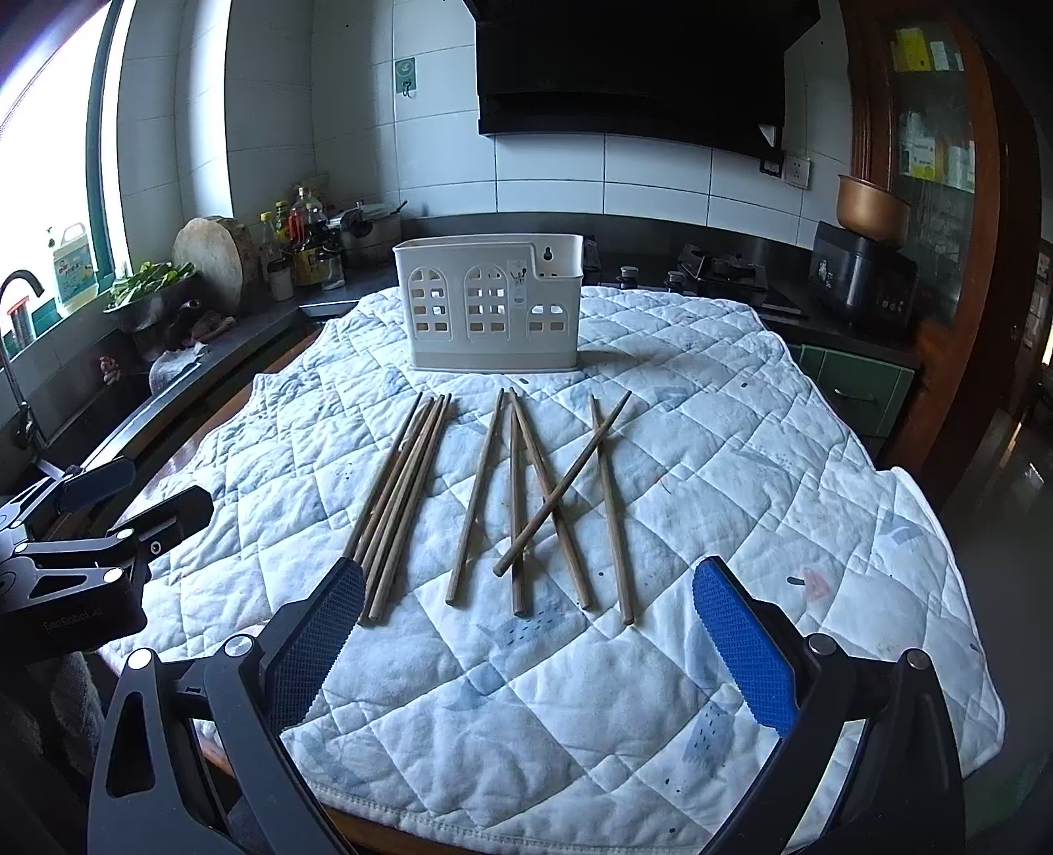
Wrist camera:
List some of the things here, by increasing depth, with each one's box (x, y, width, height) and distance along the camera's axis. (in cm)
- white quilted mat: [103, 288, 901, 567]; 16.1 cm
- wooden chopstick: [509, 391, 19, 225]; 21.1 cm
- wooden chopstick: [590, 396, 44, 230]; 23.6 cm
- wooden chopstick: [363, 397, 84, 204]; 23.8 cm
- wooden chopstick: [511, 396, 81, 213]; 25.6 cm
- wooden chopstick: [369, 395, 84, 225]; 29.7 cm
- white plastic basket: [394, 234, 190, 139]; 39.3 cm
- black gas stove: [599, 245, 205, 72]; 87.7 cm
- metal cooking pot: [327, 202, 79, 68]; 98.5 cm

